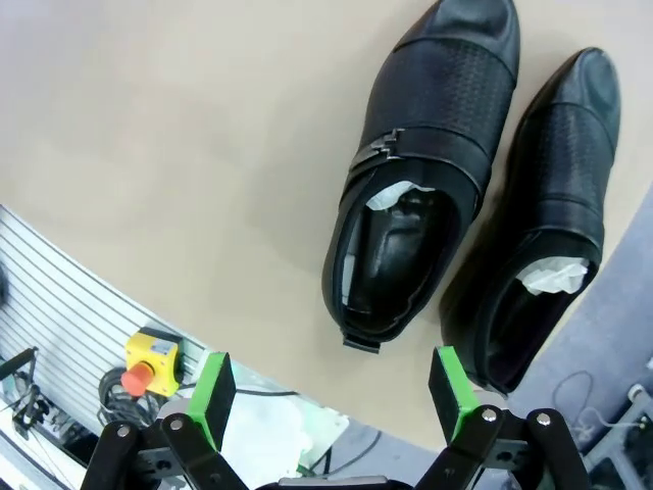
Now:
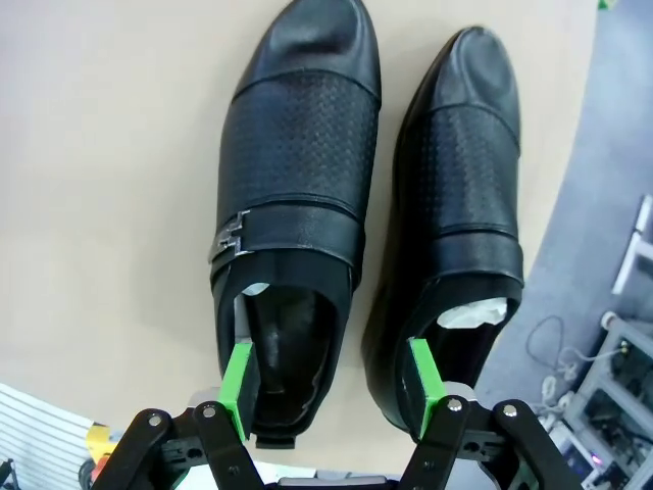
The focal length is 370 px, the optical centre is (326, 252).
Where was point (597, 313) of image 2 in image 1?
[627, 382]
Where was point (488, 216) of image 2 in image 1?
[585, 194]
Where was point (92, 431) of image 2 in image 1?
[134, 338]
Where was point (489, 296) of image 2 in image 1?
[576, 255]
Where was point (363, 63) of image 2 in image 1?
[508, 49]
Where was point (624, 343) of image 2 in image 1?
[644, 419]
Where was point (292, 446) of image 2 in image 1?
[376, 351]
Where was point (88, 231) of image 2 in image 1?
[225, 126]
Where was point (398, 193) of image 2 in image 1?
[511, 166]
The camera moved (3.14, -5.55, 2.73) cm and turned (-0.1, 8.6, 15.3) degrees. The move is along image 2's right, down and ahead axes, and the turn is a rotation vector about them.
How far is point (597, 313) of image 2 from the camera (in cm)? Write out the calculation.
In image 1: (627, 382)
Lens distortion: too large to triangulate
Depth by eye ≈ 145.2 cm
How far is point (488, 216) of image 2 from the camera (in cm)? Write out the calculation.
In image 1: (585, 194)
Lens distortion: too large to triangulate
Depth by eye ≈ 18.5 cm
